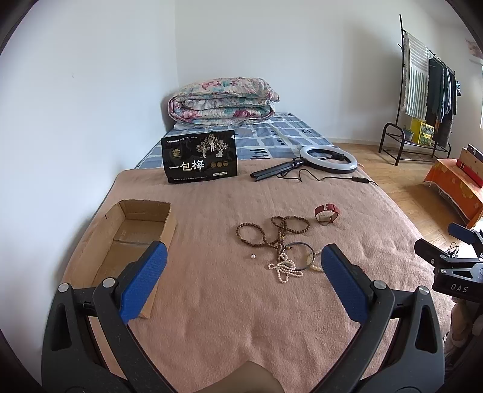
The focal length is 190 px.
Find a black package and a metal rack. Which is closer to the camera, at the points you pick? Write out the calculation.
Black package: at (200, 154), depth: about 56.4 cm
Metal rack: at (400, 153), depth: about 133.1 cm
Comparison: 56.4 < 133.1
Closer: black package
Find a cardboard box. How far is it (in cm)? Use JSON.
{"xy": [131, 224], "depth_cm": 41.4}
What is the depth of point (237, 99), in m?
1.12
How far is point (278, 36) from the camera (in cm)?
121.4
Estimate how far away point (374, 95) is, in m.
1.50
